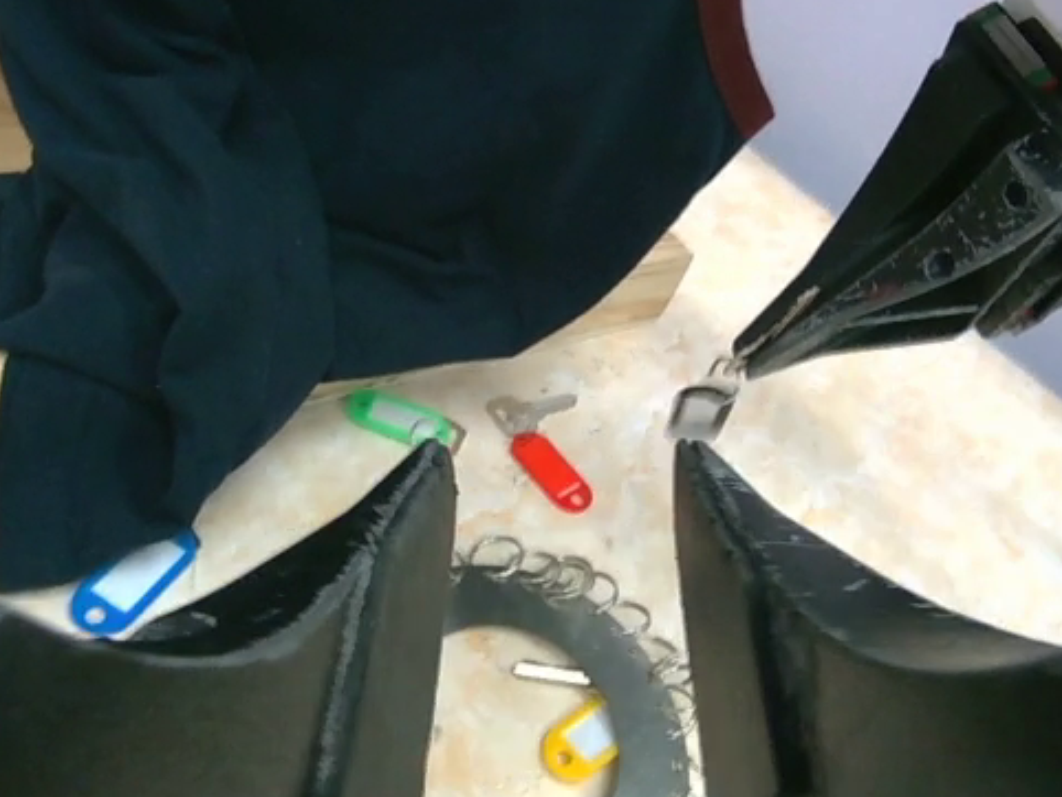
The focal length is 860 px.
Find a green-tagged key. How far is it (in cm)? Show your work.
Location: (384, 415)
Opposite edges: (346, 401), (460, 441)
Span in the image = sqrt((460 - 346)^2 + (441 - 401)^2) = 121 px
Physical span: about 5.5 cm
Depth = focal length * physical span / span in the image = 860 * 5.5 / 121 = 39.1 cm
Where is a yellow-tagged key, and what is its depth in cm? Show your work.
Location: (580, 745)
Opposite edges: (550, 769), (610, 724)
Span in the image = sqrt((610 - 550)^2 + (769 - 724)^2) = 75 px
Physical span: about 2.9 cm
Depth = focal length * physical span / span in the image = 860 * 2.9 / 75 = 33.3 cm
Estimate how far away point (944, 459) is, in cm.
53.4
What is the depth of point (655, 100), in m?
0.313
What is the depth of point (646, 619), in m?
0.366
